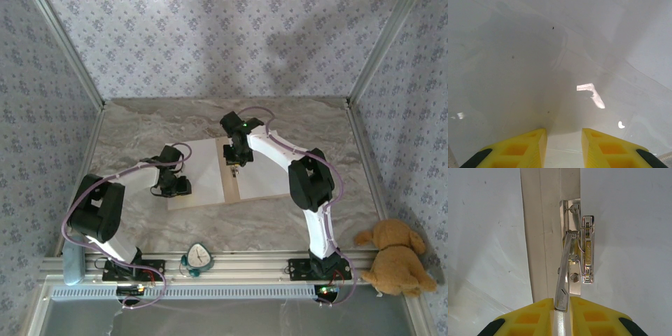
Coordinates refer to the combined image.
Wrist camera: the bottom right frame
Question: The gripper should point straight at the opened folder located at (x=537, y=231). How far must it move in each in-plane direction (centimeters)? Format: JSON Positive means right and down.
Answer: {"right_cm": -2.5, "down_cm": -3.0}

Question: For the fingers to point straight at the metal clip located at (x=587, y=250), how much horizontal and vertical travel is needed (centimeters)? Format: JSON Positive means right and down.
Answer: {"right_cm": 2.7, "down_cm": -1.4}

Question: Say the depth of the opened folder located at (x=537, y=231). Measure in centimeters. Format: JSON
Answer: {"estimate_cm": 14.6}

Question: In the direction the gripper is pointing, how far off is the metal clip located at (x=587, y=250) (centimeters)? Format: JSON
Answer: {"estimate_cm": 5.7}

